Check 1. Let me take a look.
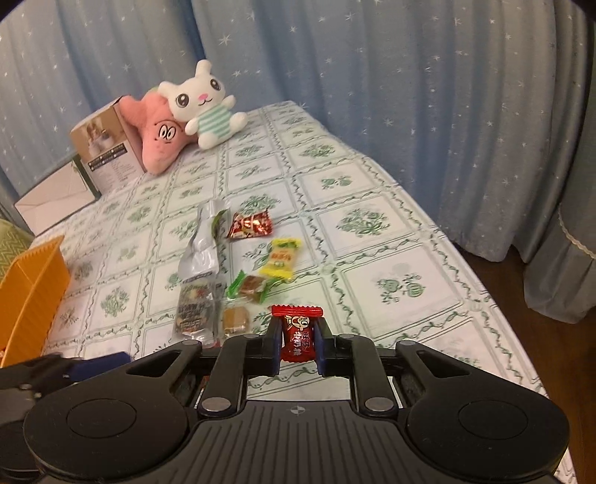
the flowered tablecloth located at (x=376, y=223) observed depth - 28 cm
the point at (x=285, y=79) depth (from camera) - 64 cm
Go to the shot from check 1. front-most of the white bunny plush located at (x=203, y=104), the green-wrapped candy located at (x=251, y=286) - the green-wrapped candy
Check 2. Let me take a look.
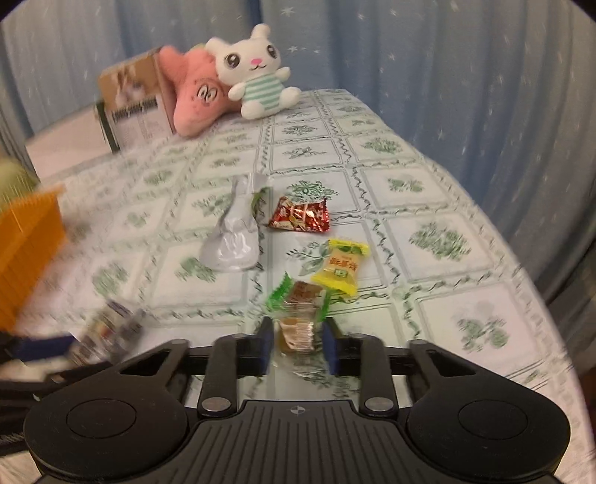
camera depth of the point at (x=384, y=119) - 67 cm
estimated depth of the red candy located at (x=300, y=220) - 23 cm
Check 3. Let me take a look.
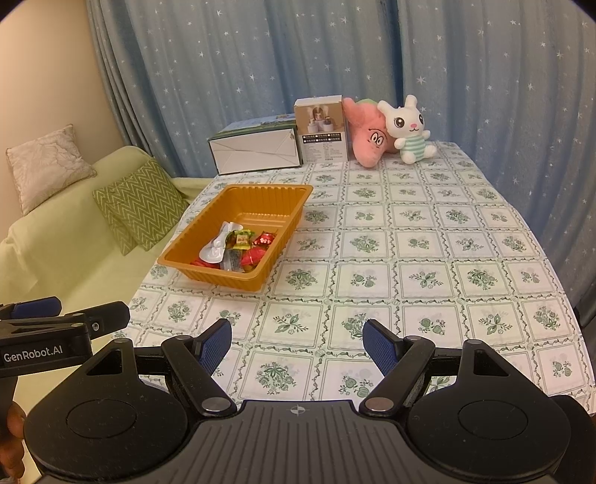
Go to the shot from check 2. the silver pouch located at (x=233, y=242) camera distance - 21 cm
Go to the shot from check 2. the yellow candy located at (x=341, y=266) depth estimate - 19 cm
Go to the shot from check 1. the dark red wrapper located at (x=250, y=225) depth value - 30 cm
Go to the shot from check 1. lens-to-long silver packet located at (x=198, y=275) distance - 26 cm
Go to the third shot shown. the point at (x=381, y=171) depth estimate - 68 cm
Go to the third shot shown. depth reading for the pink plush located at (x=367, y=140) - 70 cm
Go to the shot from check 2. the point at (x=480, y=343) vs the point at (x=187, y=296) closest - the point at (x=480, y=343)
